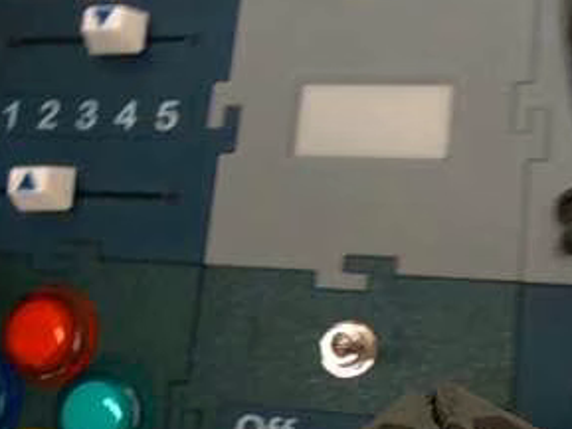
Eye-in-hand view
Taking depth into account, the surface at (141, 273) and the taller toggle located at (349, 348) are 2.9 inches apart.
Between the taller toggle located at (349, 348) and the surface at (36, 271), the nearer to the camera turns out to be the taller toggle located at (349, 348).
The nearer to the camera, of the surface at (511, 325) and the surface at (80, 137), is the surface at (511, 325).
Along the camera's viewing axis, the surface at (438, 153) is 10.1 inches out.
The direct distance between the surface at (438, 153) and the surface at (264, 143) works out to 2.2 inches.
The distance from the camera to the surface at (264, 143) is 10.9 inches.
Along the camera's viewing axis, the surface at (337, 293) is 10.1 inches out.
